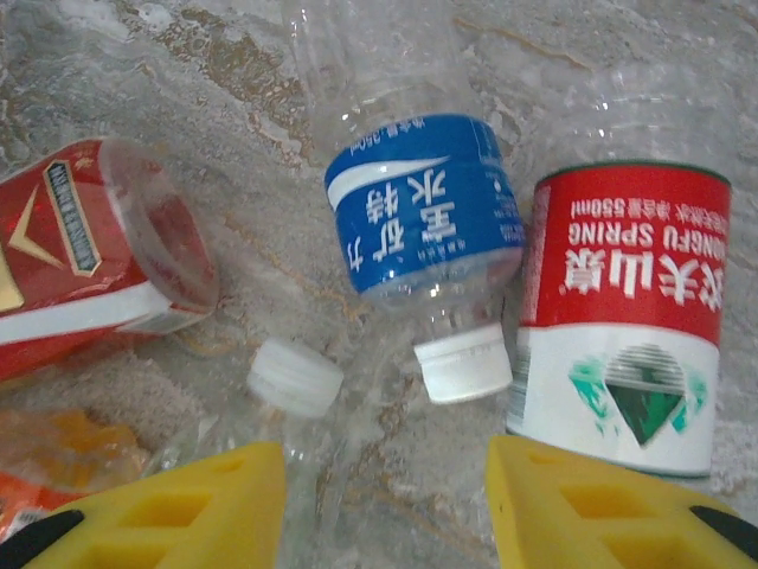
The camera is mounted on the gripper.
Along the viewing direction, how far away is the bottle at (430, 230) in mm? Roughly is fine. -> 137 millimetres.
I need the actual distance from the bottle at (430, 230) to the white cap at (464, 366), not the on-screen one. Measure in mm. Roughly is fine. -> 46 millimetres.
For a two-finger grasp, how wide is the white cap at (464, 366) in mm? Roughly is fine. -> 29 millimetres.
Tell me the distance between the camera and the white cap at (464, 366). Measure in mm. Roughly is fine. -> 149 millimetres.
